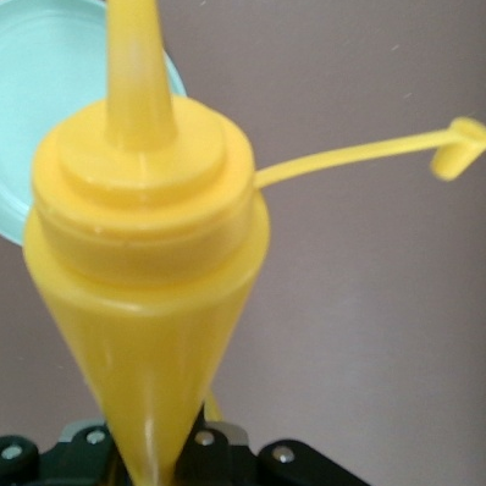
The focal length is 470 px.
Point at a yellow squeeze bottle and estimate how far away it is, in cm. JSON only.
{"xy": [148, 226], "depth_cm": 6.9}
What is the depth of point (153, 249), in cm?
7.0
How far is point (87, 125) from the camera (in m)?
0.075
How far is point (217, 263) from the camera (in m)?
0.077
